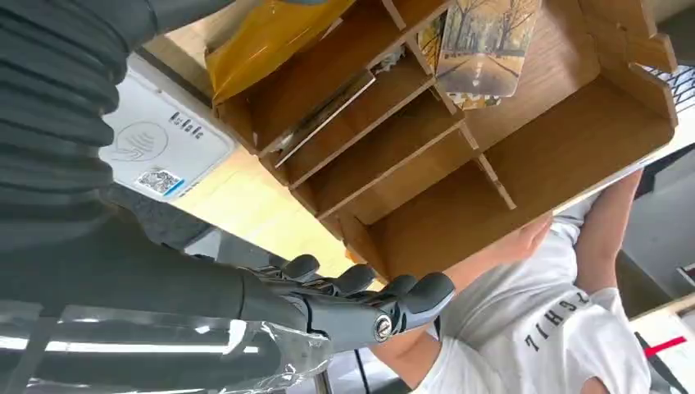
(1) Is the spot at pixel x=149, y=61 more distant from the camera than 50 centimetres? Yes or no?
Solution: No.
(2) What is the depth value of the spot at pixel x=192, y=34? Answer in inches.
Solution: Approximately 8.3 inches.
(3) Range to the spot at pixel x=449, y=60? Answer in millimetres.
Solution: Approximately 216 millimetres.
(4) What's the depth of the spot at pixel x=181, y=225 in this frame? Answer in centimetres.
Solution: Approximately 141.7 centimetres.
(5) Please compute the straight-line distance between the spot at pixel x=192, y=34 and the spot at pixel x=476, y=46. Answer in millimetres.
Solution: Approximately 171 millimetres.
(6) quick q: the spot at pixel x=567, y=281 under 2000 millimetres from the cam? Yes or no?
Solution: Yes.
